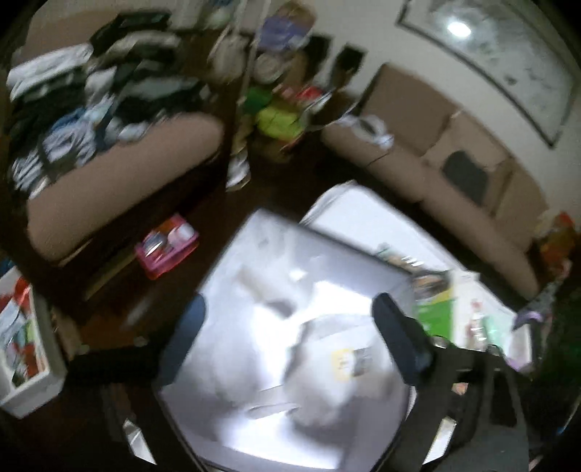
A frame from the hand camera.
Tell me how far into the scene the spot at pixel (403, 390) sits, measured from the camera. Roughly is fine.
Close to 20 cm.
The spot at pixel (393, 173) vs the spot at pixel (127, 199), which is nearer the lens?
Looks like the spot at pixel (127, 199).
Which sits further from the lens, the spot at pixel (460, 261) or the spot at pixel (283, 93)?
My answer is the spot at pixel (283, 93).
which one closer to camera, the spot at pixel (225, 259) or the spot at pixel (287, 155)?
It looks like the spot at pixel (225, 259) is nearer.
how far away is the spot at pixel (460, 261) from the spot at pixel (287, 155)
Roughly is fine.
About 124 cm apart.
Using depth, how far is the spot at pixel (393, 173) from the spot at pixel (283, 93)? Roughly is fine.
My estimate is 81 cm.
